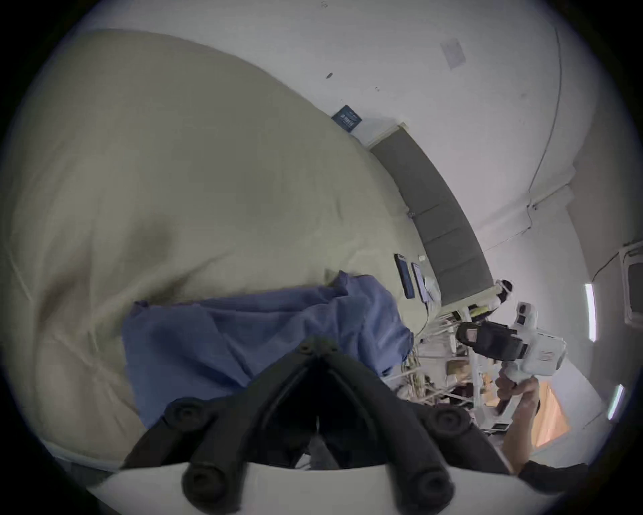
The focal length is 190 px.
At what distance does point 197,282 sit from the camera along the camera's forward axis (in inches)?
5.71

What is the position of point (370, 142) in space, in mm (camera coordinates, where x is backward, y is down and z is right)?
(-1192, -839, 352)

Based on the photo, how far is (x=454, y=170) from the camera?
5.220 ft

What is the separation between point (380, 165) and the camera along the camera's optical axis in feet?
3.452

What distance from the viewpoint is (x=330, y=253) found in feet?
1.025

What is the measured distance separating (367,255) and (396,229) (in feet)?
1.094

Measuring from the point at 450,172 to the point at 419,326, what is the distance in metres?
1.909

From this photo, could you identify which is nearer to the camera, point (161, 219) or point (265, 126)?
point (161, 219)

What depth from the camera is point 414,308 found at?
52.9 cm

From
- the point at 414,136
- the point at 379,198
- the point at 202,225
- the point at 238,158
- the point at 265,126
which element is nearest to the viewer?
the point at 202,225

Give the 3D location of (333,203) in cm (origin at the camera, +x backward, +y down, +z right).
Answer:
(-39.8, -11.8, 2.6)

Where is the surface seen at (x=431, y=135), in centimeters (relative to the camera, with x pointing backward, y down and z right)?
(-120.7, -102.9, 92.2)

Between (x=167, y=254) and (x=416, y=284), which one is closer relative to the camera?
(x=167, y=254)

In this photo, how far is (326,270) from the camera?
28.8cm

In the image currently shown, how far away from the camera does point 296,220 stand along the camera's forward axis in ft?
0.930

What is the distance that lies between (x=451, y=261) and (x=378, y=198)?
48.1cm

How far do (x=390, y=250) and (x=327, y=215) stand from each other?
0.928ft

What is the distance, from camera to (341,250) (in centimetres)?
34.3

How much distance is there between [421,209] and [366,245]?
68.4cm

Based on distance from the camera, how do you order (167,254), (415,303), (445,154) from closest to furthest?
(167,254) < (415,303) < (445,154)

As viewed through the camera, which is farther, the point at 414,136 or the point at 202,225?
the point at 414,136

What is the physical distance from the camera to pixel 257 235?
8.53 inches

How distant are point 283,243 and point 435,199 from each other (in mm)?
948
